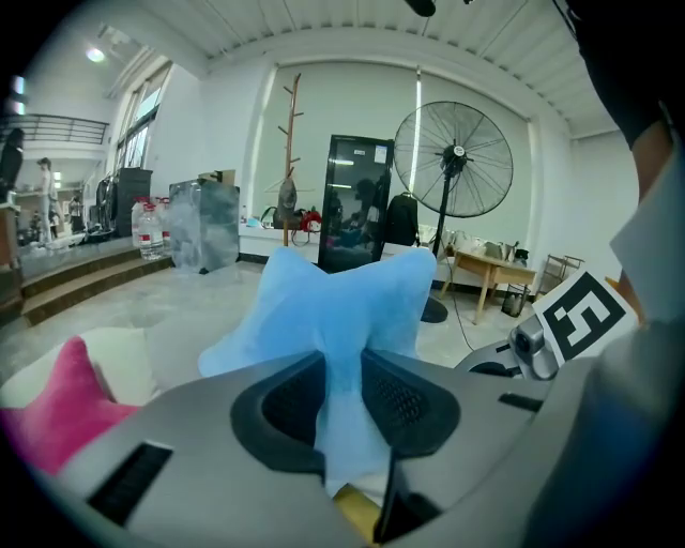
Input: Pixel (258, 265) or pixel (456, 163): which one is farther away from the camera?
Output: pixel (258, 265)
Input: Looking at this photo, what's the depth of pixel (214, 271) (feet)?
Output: 4.3
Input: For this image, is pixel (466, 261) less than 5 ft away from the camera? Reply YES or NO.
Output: YES
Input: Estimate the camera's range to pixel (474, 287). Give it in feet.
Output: 5.0
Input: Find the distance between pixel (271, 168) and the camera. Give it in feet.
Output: 5.2
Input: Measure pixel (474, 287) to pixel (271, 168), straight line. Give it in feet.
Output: 8.8
